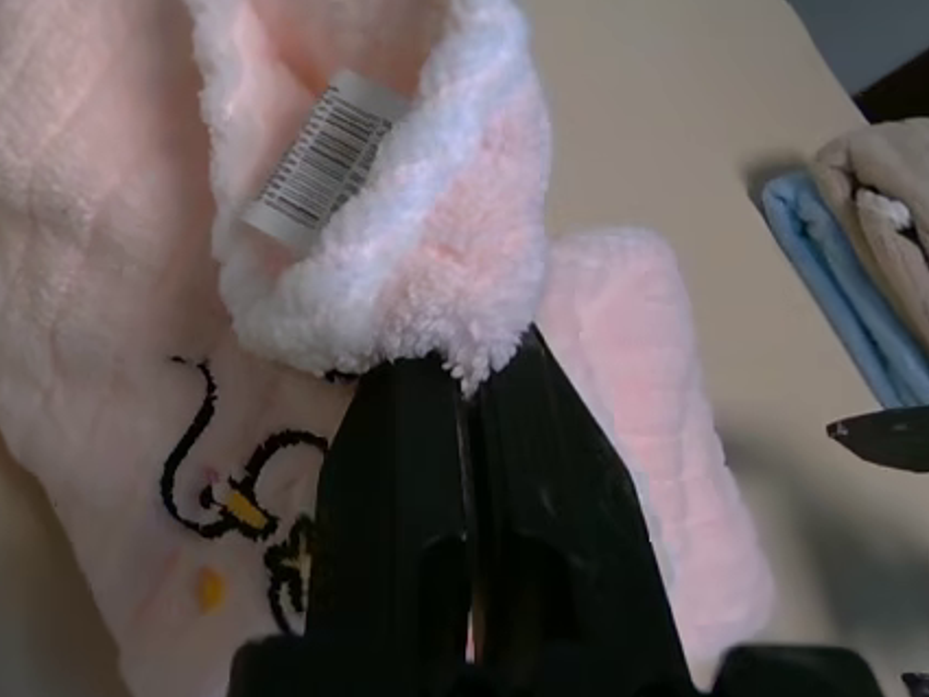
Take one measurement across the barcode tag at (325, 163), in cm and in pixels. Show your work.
Real size: about 2.3 cm
Endpoints: (278, 237), (377, 85)
Apparent size = sqrt((377 - 278)^2 + (237 - 85)^2) = 181 px
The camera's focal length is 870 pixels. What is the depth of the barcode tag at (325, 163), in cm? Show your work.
Distance from the camera = focal length * real size / apparent size = 870 * 2.3 / 181 = 11.1 cm
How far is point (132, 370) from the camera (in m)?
0.128
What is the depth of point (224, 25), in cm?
11.2
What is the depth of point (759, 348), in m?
0.407
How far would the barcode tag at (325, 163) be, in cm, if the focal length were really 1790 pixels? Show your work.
Distance from the camera = focal length * real size / apparent size = 1790 * 2.3 / 181 = 22.7 cm
